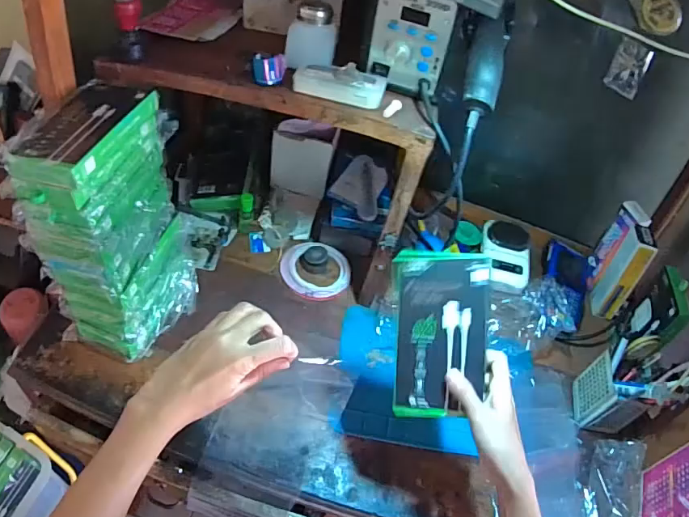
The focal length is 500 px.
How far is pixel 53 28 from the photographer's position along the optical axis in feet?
1.35

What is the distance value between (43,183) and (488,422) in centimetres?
47.7

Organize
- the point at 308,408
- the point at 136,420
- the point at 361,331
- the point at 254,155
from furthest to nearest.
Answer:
the point at 254,155, the point at 361,331, the point at 308,408, the point at 136,420

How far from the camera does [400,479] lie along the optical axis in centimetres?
57.1

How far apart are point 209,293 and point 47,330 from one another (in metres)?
0.24

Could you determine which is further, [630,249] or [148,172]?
[630,249]

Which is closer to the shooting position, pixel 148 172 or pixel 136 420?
pixel 136 420

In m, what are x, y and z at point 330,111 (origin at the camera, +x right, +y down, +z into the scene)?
(-0.011, -0.154, 0.510)

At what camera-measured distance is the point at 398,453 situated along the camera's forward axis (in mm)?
597

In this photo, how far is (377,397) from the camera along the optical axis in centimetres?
61.9

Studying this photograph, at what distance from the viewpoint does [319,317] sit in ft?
2.39

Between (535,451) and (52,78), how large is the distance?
0.75 m

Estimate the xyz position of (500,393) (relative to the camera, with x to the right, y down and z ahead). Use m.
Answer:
(0.150, 0.123, 0.438)

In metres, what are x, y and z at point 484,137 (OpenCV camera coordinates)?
(0.304, -0.254, 1.008)

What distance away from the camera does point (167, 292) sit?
2.052 feet

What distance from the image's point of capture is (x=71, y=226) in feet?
1.47

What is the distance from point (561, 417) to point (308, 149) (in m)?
0.64

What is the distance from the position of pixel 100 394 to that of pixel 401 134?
0.48 meters

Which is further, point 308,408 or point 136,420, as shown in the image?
point 308,408

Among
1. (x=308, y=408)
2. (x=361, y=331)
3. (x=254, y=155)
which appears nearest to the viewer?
(x=308, y=408)

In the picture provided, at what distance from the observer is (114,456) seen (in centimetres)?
34.0

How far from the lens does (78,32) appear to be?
0.50m

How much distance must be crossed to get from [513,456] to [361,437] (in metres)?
0.24
